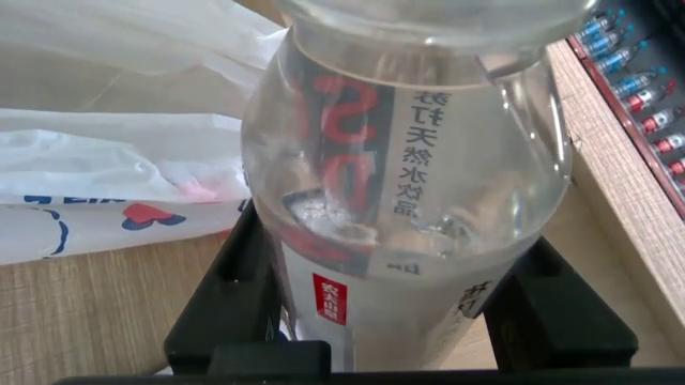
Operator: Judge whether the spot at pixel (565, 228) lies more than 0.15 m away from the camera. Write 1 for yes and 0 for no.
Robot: 1
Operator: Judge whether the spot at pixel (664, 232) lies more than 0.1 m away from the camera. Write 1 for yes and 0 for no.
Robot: 1
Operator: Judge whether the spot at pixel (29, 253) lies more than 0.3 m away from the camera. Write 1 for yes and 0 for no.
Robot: 0
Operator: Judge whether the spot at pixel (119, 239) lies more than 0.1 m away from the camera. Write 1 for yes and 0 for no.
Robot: 1
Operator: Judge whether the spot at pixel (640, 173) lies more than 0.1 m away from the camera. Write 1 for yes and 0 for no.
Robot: 1
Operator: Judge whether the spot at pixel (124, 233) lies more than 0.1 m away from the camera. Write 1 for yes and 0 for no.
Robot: 1
